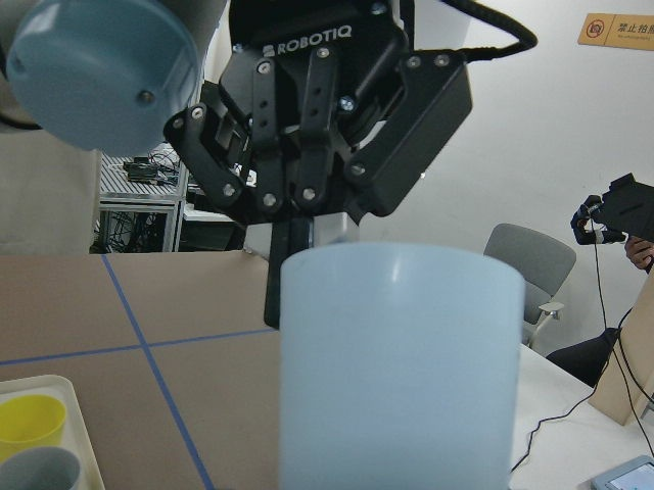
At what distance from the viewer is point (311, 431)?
113 millimetres

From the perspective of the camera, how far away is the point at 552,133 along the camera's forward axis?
2.543 meters

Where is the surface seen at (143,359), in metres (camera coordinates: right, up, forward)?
(-0.308, -0.194, 0.788)

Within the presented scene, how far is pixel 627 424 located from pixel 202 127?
4.266 feet

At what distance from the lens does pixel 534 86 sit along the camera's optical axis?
102.86 inches

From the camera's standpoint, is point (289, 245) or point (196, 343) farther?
point (196, 343)

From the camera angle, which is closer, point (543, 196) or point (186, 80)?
point (186, 80)

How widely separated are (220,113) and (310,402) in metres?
0.138

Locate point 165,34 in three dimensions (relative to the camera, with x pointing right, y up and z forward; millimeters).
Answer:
(-72, 93, 210)

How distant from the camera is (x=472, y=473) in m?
0.108

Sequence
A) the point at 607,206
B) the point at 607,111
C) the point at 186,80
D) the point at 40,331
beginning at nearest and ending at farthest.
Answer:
the point at 186,80
the point at 40,331
the point at 607,206
the point at 607,111

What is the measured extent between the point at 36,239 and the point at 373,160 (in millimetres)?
1656

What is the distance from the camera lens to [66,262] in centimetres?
104.2

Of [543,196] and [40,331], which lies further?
[543,196]

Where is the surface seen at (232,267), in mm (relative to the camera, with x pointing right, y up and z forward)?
(-247, -63, 1217)

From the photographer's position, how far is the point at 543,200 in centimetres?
259.4

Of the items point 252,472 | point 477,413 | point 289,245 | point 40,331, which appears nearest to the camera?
point 477,413

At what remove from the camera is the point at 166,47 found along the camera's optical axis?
0.691 ft

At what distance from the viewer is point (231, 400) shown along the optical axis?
742 mm

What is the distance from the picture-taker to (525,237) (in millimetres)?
2440

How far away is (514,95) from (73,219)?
2.369m

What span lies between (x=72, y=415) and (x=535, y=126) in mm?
2636

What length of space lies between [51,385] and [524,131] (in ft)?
8.645
